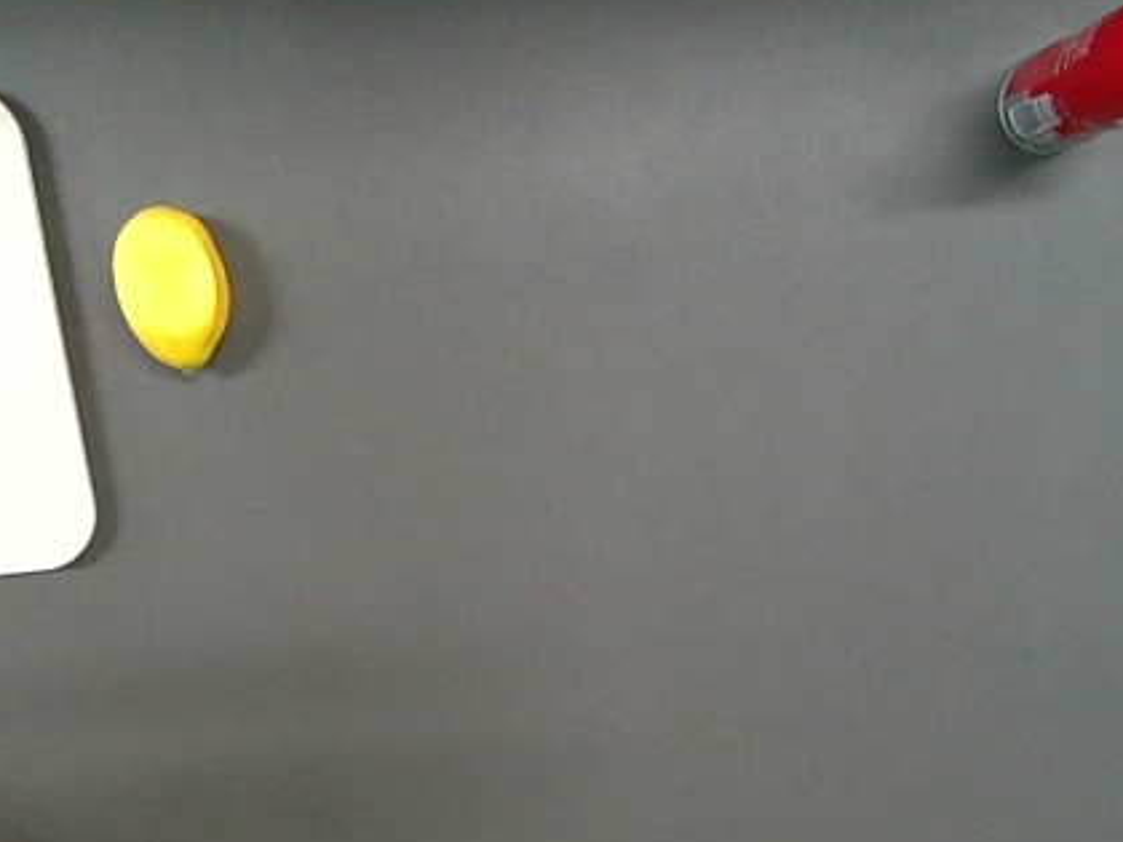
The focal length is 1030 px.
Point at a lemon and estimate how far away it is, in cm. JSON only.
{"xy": [167, 265], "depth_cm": 53.5}
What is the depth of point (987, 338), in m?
0.58
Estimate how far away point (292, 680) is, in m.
0.62
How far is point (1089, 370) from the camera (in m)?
0.58
